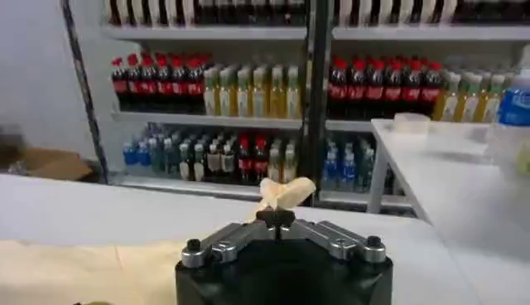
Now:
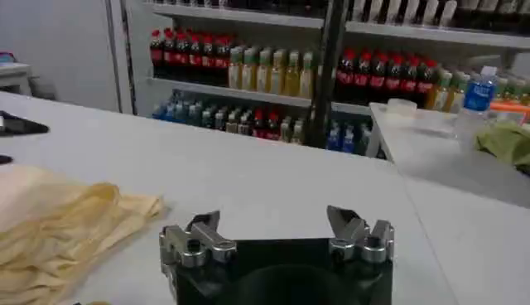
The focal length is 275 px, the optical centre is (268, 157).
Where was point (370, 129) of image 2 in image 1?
[373, 147]
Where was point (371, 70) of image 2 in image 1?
[367, 80]
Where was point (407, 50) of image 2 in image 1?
[405, 54]
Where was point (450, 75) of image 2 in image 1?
[458, 77]
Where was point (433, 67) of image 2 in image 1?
[438, 70]
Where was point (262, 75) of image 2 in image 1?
[243, 98]
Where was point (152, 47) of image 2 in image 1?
[115, 78]
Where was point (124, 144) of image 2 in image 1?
[27, 241]
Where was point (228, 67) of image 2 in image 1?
[204, 92]
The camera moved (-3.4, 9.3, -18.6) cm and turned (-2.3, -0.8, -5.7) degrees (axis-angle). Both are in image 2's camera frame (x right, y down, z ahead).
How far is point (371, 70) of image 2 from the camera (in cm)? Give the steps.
In image 1: (367, 80)
Lens distortion: small
Corrected for the turn = (367, 80) rotated by (2.3, 0.8, 5.7) degrees = (380, 78)
Shift in x = 380 - 371 = 9 px, too small to triangulate
Depth ~ 126.5 cm
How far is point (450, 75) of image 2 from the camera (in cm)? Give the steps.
In image 1: (458, 77)
Lens distortion: small
Corrected for the turn = (458, 77) rotated by (2.3, 0.8, 5.7) degrees = (474, 84)
Shift in x = 474 - 450 = 24 px
Pixels from centre = 474 - 268 = 206 px
Depth = (focal length * move right - pixels from centre * move ahead) / shift = (275 * (-3.4) - 206 * (-18.6)) / 24 = (-935 - (-3831.6)) / 24 = 2896.6 / 24 = 120.7 cm
